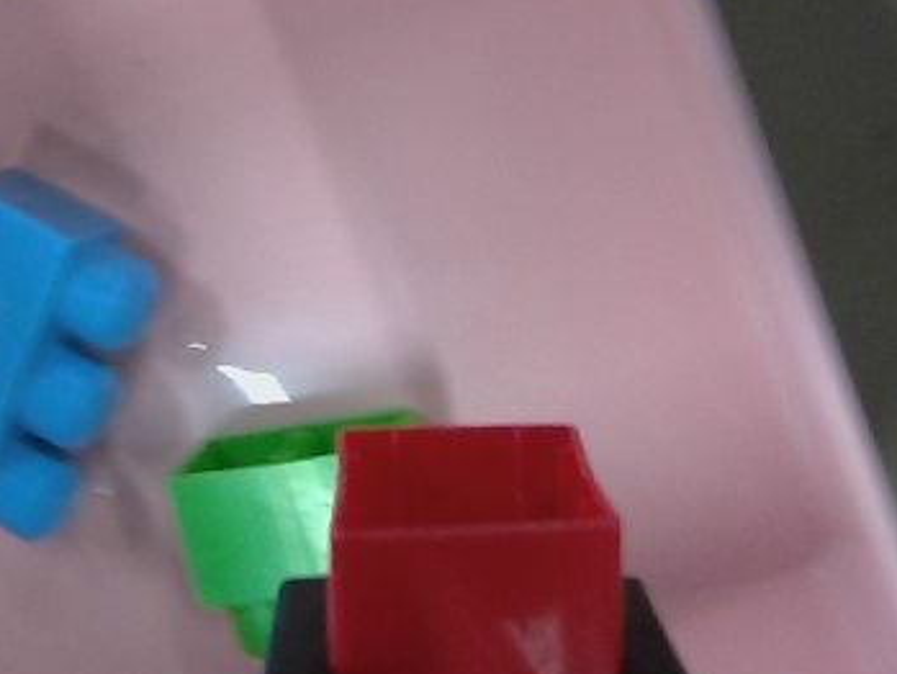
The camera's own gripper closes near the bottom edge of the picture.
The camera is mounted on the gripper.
[request] tell me up or down in the wrist image to point at the red block
[reply] up
